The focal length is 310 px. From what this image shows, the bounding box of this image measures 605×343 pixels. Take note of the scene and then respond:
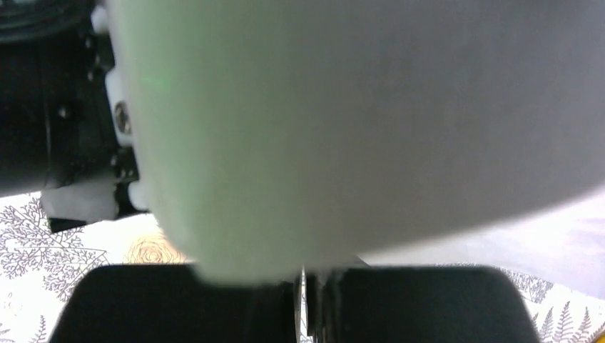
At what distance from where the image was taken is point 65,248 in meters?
0.193

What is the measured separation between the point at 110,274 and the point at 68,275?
0.722 feet

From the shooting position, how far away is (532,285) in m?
0.293

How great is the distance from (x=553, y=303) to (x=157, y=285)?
0.400 metres

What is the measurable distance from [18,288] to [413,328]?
0.261m

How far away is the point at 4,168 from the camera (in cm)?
6.2

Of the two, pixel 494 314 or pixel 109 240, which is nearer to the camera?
pixel 494 314

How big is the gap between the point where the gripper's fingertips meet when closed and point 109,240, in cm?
13.6

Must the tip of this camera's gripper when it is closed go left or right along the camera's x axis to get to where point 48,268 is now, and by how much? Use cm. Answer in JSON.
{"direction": "left", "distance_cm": 16.3}

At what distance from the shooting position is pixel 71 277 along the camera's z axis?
0.198 metres

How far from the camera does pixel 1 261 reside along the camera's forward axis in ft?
0.616

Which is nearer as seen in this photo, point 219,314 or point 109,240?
point 219,314

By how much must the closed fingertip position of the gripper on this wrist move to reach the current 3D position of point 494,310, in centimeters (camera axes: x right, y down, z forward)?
(2.0, -0.5, -11.9)

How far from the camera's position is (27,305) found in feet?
0.655

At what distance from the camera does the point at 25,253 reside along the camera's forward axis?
18.9 centimetres

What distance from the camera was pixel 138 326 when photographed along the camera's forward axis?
30 mm

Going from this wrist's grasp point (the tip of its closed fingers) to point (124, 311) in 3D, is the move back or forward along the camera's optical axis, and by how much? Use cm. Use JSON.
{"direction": "back", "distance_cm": 11.9}

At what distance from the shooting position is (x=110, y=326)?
0.097ft

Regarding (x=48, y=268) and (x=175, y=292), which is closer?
(x=175, y=292)

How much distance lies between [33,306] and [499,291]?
0.272 m

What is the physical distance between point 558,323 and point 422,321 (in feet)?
1.355

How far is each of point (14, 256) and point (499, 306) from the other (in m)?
0.257

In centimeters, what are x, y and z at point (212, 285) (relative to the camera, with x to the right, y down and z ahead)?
(-1.0, 1.2, 3.3)

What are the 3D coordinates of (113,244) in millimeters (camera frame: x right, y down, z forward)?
(-124, 45, 198)

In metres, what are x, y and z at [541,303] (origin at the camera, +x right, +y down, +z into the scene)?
(0.235, 0.128, 0.304)
